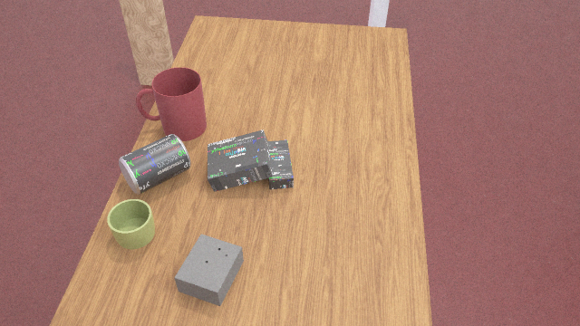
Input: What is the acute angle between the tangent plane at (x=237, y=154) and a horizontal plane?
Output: 14 degrees.
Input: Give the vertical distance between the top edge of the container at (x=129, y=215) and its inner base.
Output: 4.3 cm.
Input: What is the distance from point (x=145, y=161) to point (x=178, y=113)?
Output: 13.0 cm.
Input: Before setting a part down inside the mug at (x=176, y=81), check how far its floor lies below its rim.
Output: 11.4 cm.
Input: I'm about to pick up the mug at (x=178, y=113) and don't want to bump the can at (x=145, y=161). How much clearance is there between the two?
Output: 3.8 cm.
